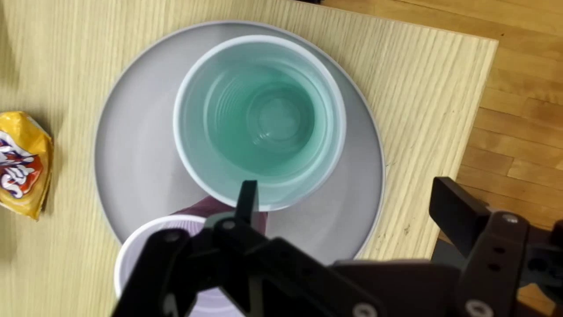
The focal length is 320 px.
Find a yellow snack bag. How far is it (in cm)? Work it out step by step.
Location: (26, 145)
Edge pixels: (26, 114), (26, 215)
Apparent size = 215 - 114 = 101 px
True size ≈ 10.2 cm
Distance = focal length × true size / apparent size = 320 × 10.2 / 101 = 32.3 cm
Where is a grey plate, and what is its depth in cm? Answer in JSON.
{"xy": [147, 187], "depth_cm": 31.4}
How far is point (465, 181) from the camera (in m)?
1.021
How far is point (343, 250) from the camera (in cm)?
30.7
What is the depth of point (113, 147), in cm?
30.5
